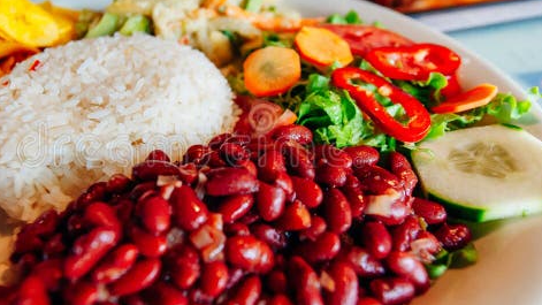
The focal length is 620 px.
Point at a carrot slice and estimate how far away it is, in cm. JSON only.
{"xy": [467, 99], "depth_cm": 25.6}
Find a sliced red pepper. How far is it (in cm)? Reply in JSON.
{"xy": [378, 108], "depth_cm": 25.8}
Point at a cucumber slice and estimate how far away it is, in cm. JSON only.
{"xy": [493, 173], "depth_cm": 22.5}
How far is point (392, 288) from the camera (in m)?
0.192
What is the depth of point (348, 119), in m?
0.259
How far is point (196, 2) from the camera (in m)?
0.331
